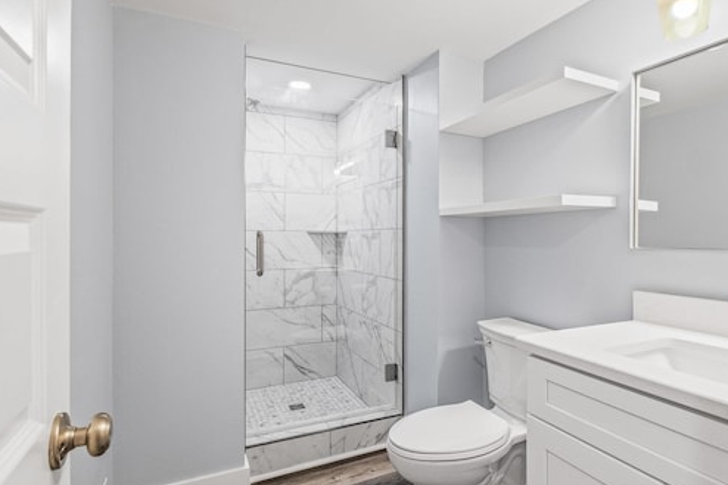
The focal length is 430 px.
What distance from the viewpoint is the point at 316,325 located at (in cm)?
338

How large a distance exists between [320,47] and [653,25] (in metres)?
1.54

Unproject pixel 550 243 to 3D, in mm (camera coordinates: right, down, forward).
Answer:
(899, 8, 1998)

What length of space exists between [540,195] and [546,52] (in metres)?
0.69

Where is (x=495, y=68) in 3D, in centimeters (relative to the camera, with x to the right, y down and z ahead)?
(74, -97, 235)

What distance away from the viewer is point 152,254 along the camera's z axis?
6.49 feet

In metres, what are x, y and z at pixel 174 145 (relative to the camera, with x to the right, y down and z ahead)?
(-0.86, -0.44, 2.01)

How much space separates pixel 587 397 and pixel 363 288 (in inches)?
80.2

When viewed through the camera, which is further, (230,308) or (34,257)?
(230,308)

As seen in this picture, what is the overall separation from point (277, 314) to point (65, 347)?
2.65 meters

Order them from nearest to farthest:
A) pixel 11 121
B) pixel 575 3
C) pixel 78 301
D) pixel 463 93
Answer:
pixel 11 121 → pixel 78 301 → pixel 575 3 → pixel 463 93

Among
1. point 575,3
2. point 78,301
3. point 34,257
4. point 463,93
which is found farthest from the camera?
point 463,93

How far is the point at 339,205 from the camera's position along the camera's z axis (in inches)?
132

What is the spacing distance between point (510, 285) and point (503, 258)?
0.50ft

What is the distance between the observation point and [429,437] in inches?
64.3

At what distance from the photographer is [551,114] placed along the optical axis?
6.49 ft

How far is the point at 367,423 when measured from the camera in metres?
2.51

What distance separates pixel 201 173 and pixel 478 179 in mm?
1477

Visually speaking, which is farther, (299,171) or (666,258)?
(299,171)

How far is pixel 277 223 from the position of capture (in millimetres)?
3262

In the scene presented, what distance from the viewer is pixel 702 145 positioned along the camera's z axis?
1400mm

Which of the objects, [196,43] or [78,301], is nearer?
[78,301]

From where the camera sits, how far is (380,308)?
9.39ft
